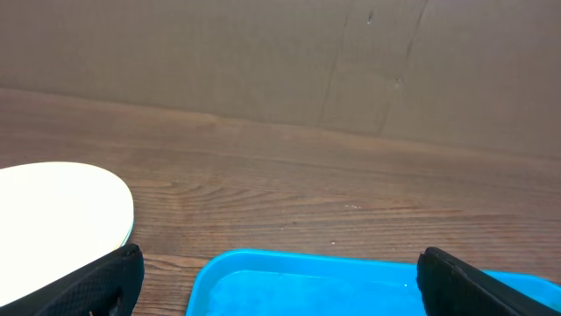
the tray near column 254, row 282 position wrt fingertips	25 mm to the left, 155 mm down and 123 mm forward
